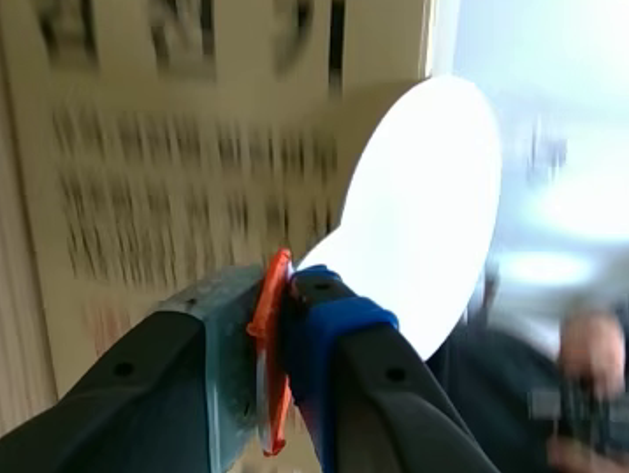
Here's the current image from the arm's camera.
Query: In this picture, how far from the camera is the spot at <132, 275>?
(1) 0.188 m
(2) 0.095 m
(3) 0.729 m
(4) 0.370 m
Result: (1) 0.188 m
Query: From the spot at <387, 283>, how far is the spot at <132, 275>?
(1) 0.069 m
(2) 0.023 m
(3) 0.039 m
Result: (1) 0.069 m
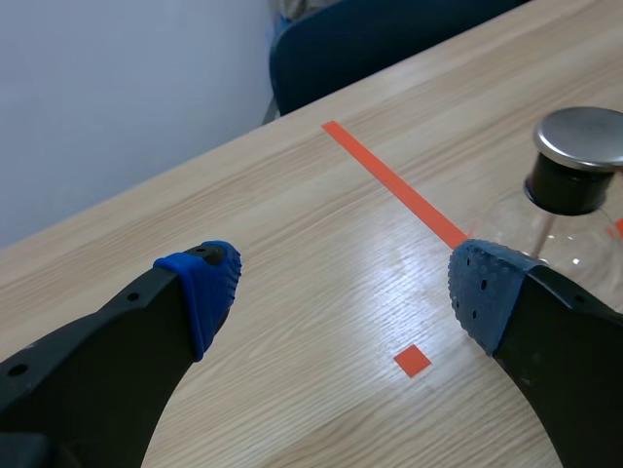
Query: In this picture, how far from the camera is the spot at <24, 228>?
(1) 0.830 m
(2) 0.399 m
Result: (1) 0.830 m
Query: From the spot at <274, 223>, how far is the spot at <49, 344>?
(1) 0.340 m
(2) 0.215 m
Result: (1) 0.340 m
